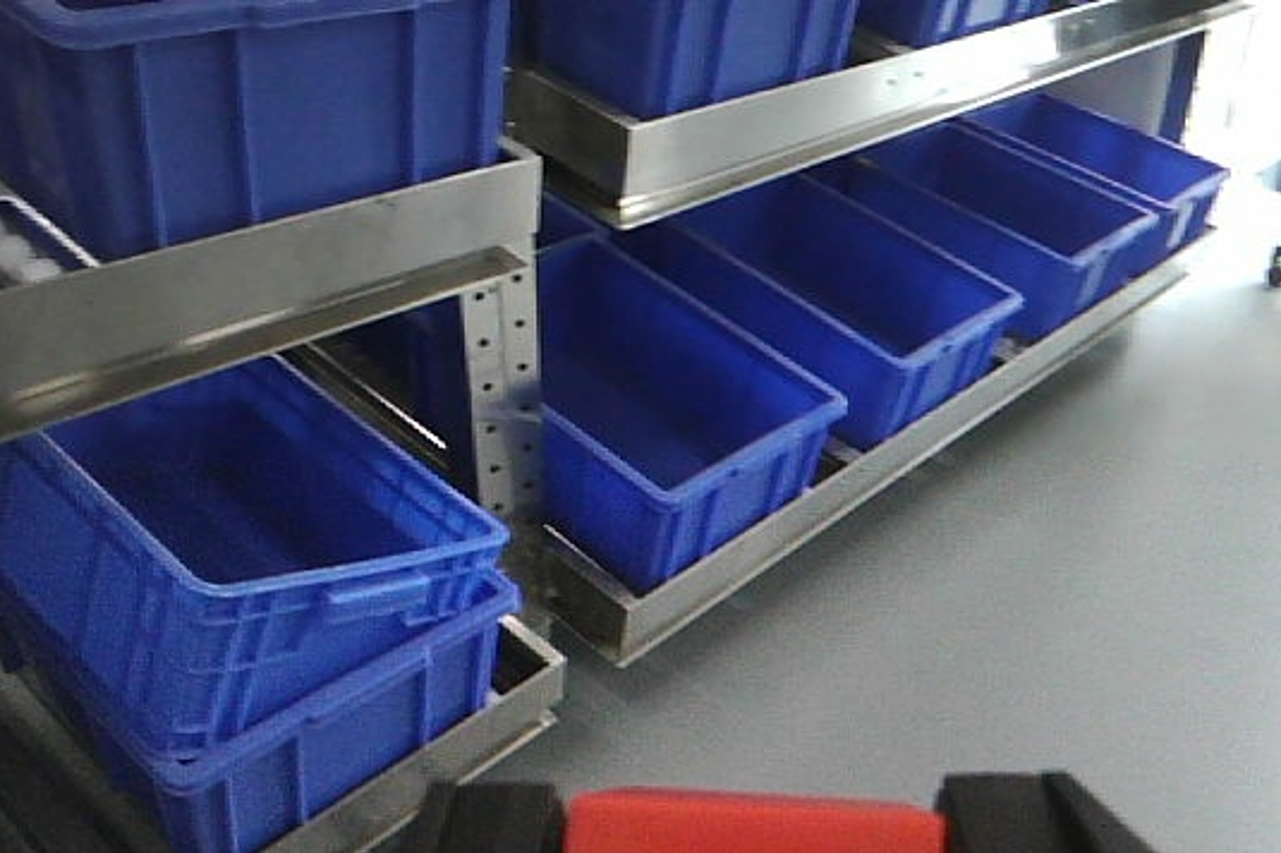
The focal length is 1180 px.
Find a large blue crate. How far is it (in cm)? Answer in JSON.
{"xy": [221, 540], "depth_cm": 122.8}
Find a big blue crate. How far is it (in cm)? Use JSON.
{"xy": [166, 121], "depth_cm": 72.5}
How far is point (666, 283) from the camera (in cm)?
159.8
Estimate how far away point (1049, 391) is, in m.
2.369
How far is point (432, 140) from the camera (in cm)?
89.7
